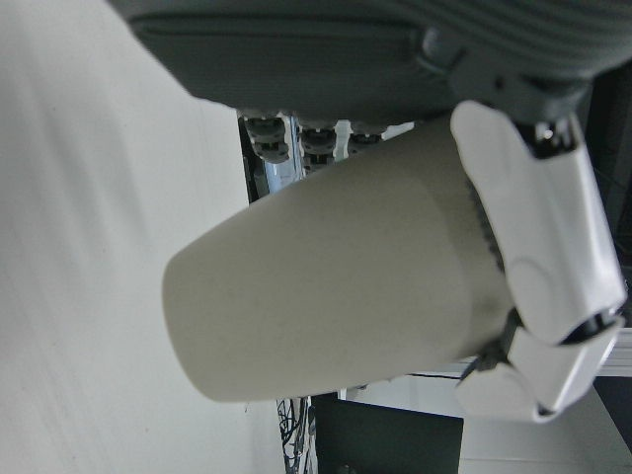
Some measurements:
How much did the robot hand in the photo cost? The photo can't show how much the robot hand cost.
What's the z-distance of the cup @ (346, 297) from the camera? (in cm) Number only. 10.8
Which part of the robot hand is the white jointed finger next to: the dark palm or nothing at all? The dark palm
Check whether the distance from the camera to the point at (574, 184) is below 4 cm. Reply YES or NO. NO
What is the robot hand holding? A pale, off-white cup
